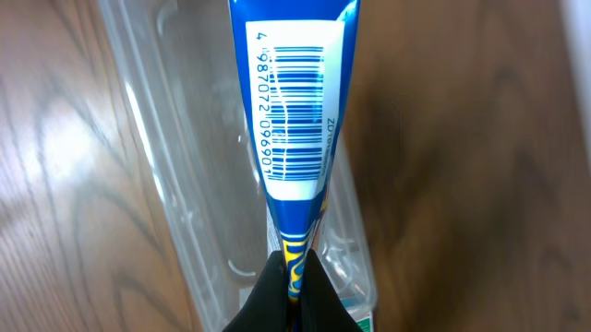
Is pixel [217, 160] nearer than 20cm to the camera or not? No
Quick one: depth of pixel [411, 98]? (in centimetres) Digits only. 33.4
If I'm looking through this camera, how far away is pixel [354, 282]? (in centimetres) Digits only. 34.0
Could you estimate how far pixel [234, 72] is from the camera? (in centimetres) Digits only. 29.8
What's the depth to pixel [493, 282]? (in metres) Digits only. 0.374
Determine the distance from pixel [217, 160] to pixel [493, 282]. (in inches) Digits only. 14.5
